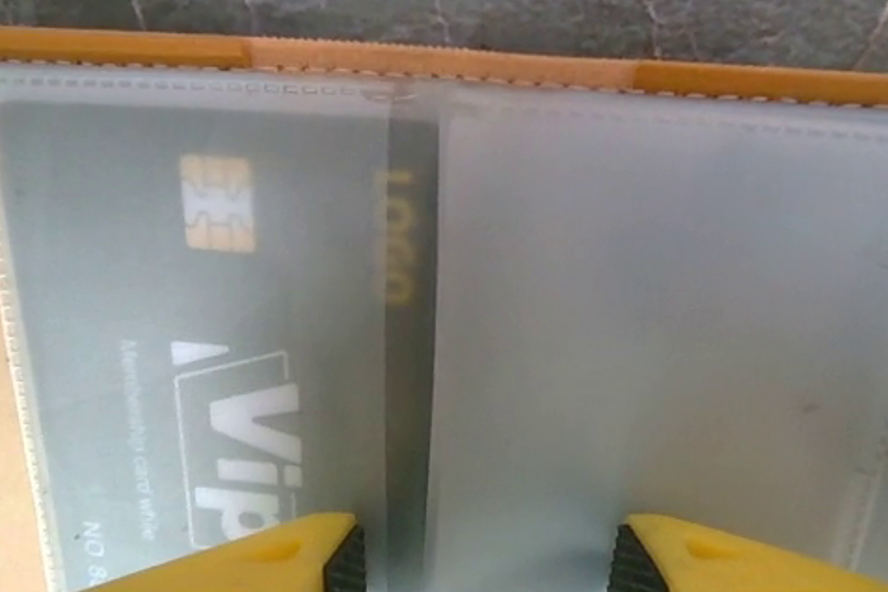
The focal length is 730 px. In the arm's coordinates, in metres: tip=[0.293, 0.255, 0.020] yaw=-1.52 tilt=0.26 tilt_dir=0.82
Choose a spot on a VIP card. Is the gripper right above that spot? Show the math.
VIP card: at (207, 369)
Spot straight below the gripper: (496, 543)
Offset right in the picture ≈ -0.034 m
Offset up in the picture ≈ 0.024 m
Picture right, in the arm's axes = (cos(yaw), sin(yaw)) = (cos(-1.52), sin(-1.52)) = (0.051, -0.999)
Picture up, in the arm's axes = (-sin(yaw), cos(yaw)) = (0.999, 0.051)
Move = offset right × picture right + offset up × picture up = -0.034 × (0.051, -0.999) + 0.024 × (0.999, 0.051) = (0.022, 0.035) m
Goal = tip + move = (0.293, 0.255) + (0.022, 0.035) = (0.315, 0.290) m
Length of the move = √(0.022² + 0.035²) = 0.041 m
Lined up (within 0.02 m)? 0.041 ≥ 0.02, so no
